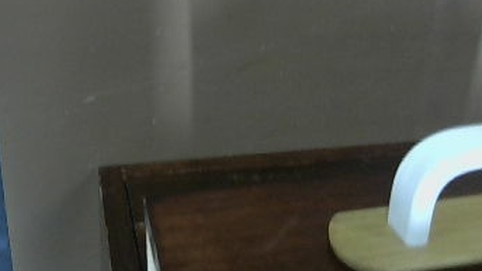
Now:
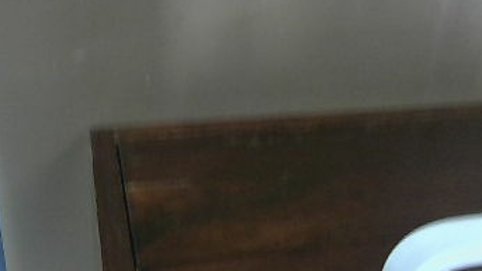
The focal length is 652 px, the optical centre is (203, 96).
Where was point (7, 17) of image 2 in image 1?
[22, 66]
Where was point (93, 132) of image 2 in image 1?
[102, 170]
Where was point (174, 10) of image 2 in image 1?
[179, 57]
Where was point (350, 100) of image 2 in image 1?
[345, 137]
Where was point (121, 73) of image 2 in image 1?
[128, 116]
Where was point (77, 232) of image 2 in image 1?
[86, 266]
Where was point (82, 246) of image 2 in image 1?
out of view
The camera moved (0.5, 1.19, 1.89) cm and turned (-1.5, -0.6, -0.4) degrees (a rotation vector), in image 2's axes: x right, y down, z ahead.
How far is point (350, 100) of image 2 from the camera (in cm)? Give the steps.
Same point in image 1: (345, 137)
Lens distortion: small
With the camera's turn undone = (345, 137) rotated by (1.5, 0.6, 0.4) degrees = (352, 121)
Disparity in y = 121 - 100 = 21 px
Pixels from centre = 121 - 96 = 25 px
Depth = (focal length * move down - pixels from centre * move ahead) / disparity = (652 * 1.19 - 25 * 1.89) / 21 = (775.88 - 47.25) / 21 = 728.63 / 21 = 34.7 cm
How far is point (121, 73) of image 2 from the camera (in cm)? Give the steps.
Same point in image 1: (128, 116)
Lens distortion: small
With the camera's turn undone = (128, 116) rotated by (1.5, 0.6, 0.4) degrees = (135, 98)
Disparity in y = 98 - 73 = 25 px
Pixels from centre = 98 - 96 = 2 px
Depth = (focal length * move down - pixels from centre * move ahead) / disparity = (652 * 1.19 - 2 * 1.89) / 25 = (775.88 - 3.78) / 25 = 772.1 / 25 = 30.9 cm
